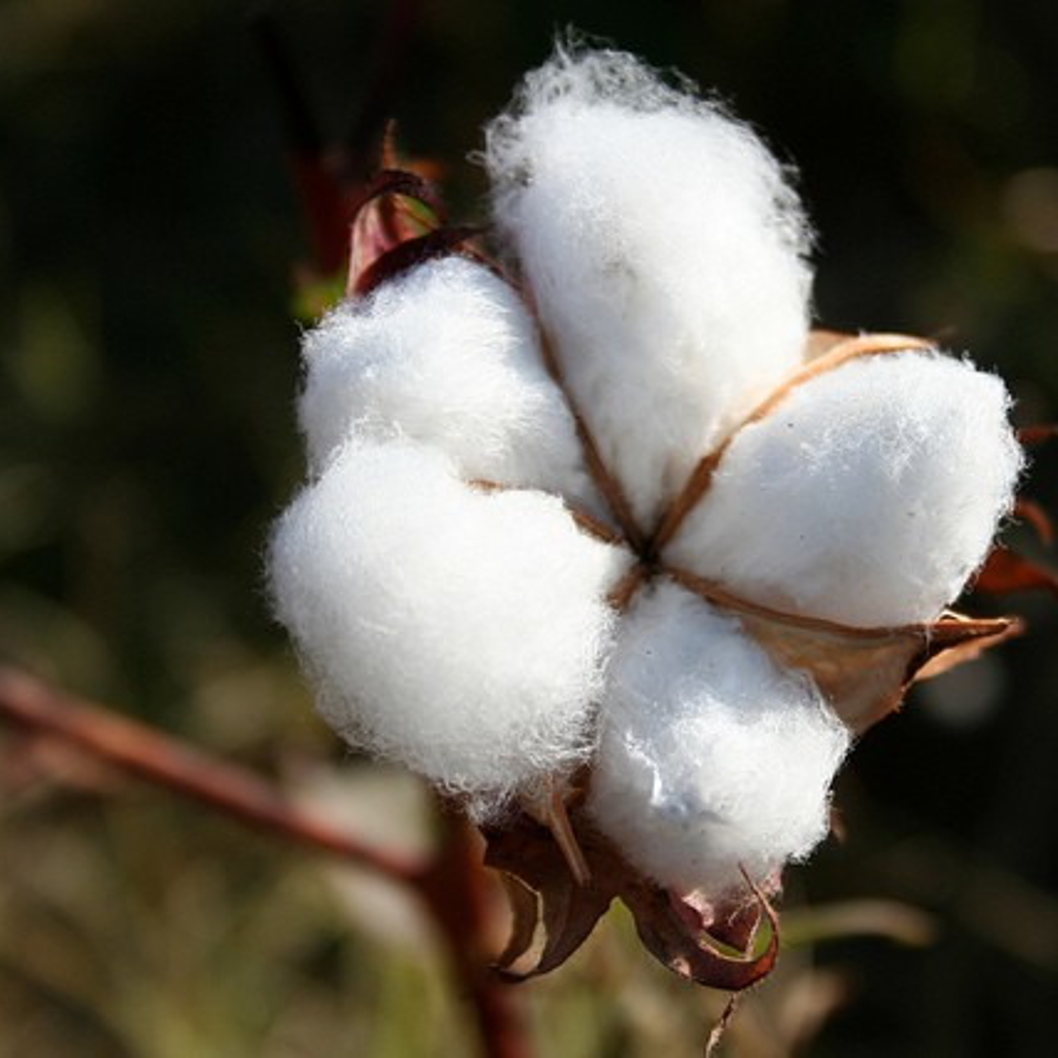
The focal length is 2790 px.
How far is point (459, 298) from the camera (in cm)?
27.2
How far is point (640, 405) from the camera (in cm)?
27.5
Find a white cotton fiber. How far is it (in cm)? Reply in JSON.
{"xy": [652, 261], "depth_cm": 27.5}
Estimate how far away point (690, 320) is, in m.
0.275
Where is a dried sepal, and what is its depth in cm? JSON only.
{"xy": [863, 652], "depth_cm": 26.8}
